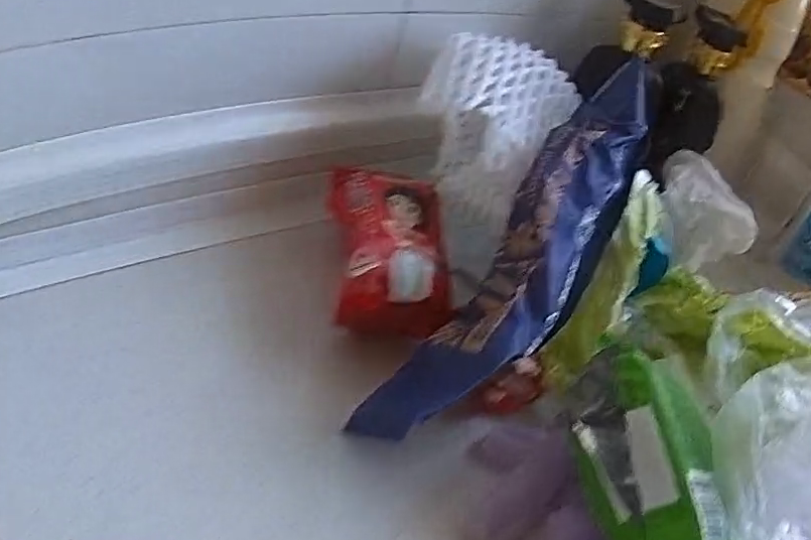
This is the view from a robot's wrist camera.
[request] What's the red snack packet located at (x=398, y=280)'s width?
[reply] Around 4.6cm.
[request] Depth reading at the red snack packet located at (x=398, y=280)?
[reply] Around 32.3cm.
